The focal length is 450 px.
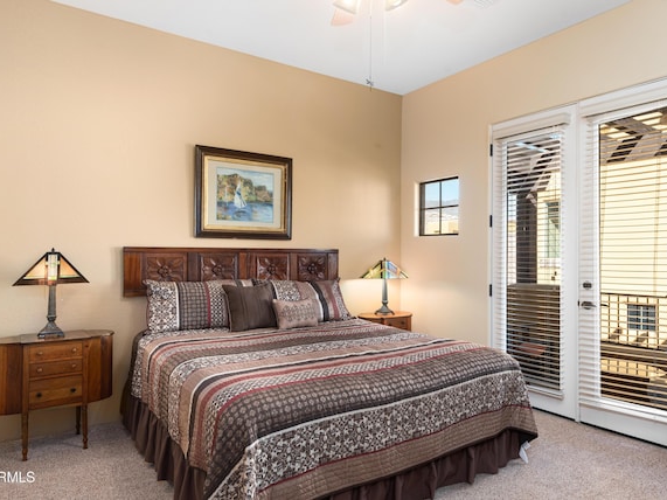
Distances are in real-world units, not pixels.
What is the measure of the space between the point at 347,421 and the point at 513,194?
282 centimetres

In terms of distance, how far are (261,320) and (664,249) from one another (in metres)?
2.86

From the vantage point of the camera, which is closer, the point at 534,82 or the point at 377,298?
the point at 534,82

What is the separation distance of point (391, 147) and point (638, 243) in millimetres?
2662

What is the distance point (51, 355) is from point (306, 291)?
6.15 ft

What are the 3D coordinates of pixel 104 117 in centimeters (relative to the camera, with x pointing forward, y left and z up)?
(342, 177, 103)

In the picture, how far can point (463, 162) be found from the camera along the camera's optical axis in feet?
14.6

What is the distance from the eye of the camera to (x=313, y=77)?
4.49m

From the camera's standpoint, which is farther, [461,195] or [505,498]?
[461,195]

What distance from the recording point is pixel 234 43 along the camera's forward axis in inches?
153

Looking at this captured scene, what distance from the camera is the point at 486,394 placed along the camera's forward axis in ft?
8.44

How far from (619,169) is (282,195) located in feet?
9.03

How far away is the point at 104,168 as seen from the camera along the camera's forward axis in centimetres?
341

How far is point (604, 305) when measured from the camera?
11.0 feet

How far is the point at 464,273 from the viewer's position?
4402 millimetres

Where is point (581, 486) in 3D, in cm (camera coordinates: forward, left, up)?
(252, -138, -132)

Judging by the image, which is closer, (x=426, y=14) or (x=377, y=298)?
(x=426, y=14)

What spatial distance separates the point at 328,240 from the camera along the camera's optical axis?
15.1ft

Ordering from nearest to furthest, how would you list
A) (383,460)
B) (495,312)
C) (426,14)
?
(383,460), (426,14), (495,312)

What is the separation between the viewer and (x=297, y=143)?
439 centimetres

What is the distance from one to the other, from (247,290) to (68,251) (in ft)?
4.39

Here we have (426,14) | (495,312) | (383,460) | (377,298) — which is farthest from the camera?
(377,298)

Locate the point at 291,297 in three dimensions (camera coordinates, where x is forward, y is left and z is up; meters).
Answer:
(3.65, 0.35, -0.39)
